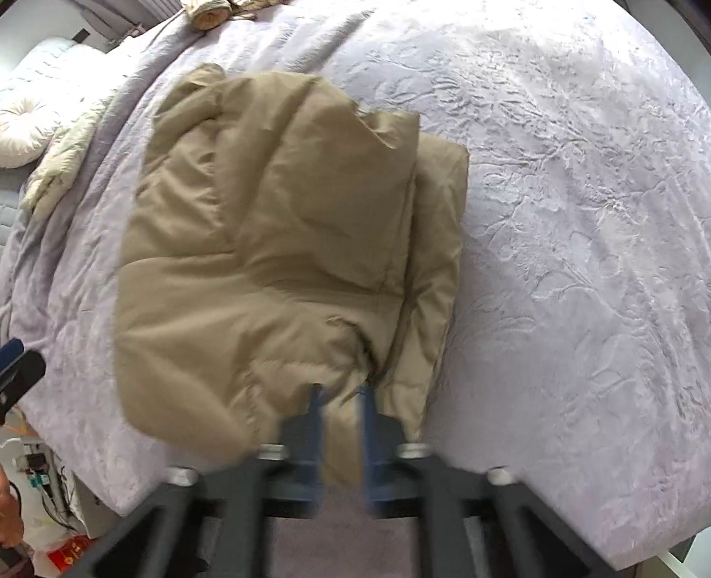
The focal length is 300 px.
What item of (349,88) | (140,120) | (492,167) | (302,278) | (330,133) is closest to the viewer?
(330,133)

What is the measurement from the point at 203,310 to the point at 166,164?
139mm

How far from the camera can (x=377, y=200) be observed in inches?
6.66

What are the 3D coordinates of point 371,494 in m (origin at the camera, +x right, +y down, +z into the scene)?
(0.005, 0.053, 0.067)

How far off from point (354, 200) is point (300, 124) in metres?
0.055

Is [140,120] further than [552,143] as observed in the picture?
Yes

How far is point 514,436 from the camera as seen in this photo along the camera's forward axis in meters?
0.195

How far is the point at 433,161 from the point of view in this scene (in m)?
0.203

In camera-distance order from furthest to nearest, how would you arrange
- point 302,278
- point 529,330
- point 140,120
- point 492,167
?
1. point 140,120
2. point 492,167
3. point 529,330
4. point 302,278

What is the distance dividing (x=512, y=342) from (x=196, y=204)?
251 mm

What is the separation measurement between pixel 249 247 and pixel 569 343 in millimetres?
247

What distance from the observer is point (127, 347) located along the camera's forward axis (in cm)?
16.8

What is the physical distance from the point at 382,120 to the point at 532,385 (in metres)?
0.214

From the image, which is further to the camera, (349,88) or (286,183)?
(349,88)

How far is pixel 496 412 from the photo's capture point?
0.205 meters

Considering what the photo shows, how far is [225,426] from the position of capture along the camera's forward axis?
0.491 feet

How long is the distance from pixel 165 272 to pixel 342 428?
151 millimetres

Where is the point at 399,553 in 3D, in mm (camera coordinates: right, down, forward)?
(41, 217, 184)

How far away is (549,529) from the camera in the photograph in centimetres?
4.4

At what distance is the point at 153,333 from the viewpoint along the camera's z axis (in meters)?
0.163

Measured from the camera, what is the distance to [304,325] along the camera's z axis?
158 millimetres

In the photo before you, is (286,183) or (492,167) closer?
(286,183)

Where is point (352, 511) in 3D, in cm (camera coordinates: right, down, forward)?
(0.0, 18.0, 20.4)
